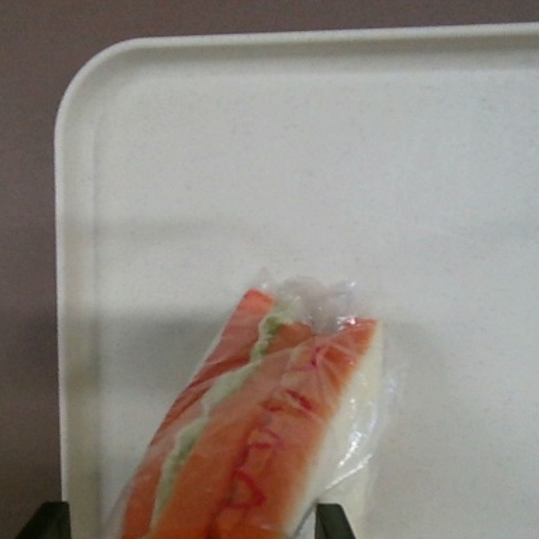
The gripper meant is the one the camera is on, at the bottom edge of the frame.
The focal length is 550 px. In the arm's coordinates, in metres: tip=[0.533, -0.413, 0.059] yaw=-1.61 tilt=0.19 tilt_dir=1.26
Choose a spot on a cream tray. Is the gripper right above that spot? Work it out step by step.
Cream tray: pixel (515, 282)
Going straight down, the gripper lands at: (196, 521)
Error right in the picture ≈ 0.102 m
Error up in the picture ≈ 0.069 m
Picture right, in the arm's axes = (cos(yaw), sin(yaw)) = (cos(-1.61), sin(-1.61)) = (-0.039, -0.999)
Picture up, in the arm's axes = (-sin(yaw), cos(yaw)) = (0.999, -0.039)
Move = error right · picture right + error up · picture up = 0.102 · (-0.039, -0.999) + 0.069 · (0.999, -0.039) = (0.065, -0.105) m
Goal = tip + move = (0.533, -0.413) + (0.065, -0.105) = (0.598, -0.518) m
Distance to move = √(0.065² + (-0.105)²) = 0.123 m
Lined up (within 0.02 m)? 0.123 ≥ 0.02, so no
